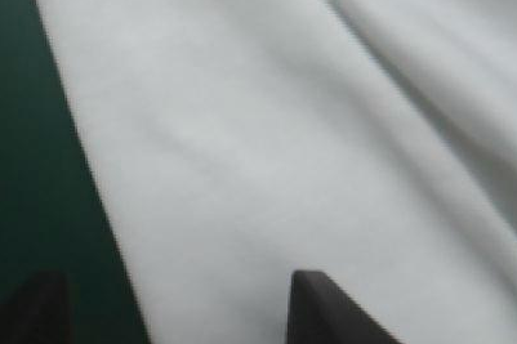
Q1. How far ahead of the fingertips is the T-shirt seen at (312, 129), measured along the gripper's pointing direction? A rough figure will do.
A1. Approximately 1 inch

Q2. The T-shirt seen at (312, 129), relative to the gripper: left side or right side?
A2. Right

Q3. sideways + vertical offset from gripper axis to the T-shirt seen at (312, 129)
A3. Right 1.1 inches, up 1.1 inches

